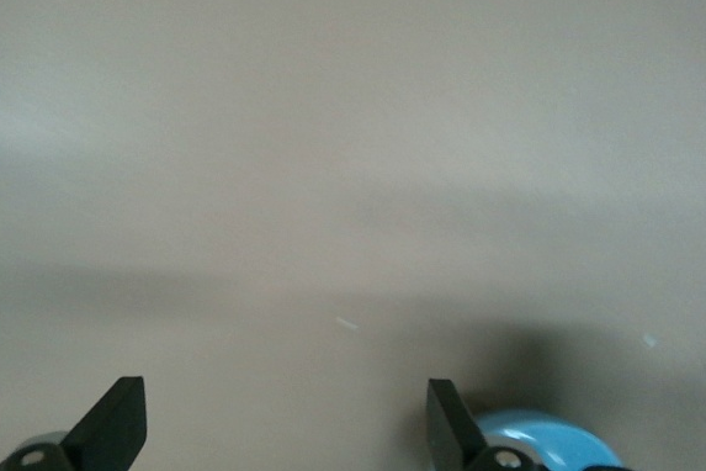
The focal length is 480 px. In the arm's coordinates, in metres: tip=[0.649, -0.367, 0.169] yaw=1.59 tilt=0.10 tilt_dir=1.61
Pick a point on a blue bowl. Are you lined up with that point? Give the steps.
Blue bowl: at (546, 444)
Where the gripper would land: (277, 297)
Offset right in the picture ≈ 0.177 m
Offset up in the picture ≈ -0.101 m
Picture right, in the arm's axes = (cos(yaw), sin(yaw)) = (cos(1.59), sin(1.59)) = (-0.019, 1.000)
Picture up, in the arm's axes = (-sin(yaw), cos(yaw)) = (-1.000, -0.019)
Move = offset right * picture right + offset up * picture up = 0.177 * (-0.019, 1.000) + (-0.101) * (-1.000, -0.019) = (0.098, 0.179) m
Goal = tip + move = (0.649, -0.367) + (0.098, 0.179) = (0.747, -0.188) m
Length of the move = sqrt(0.098^2 + 0.179^2) = 0.204 m
Lined up (within 0.02 m)? 0.204 >= 0.02, so no
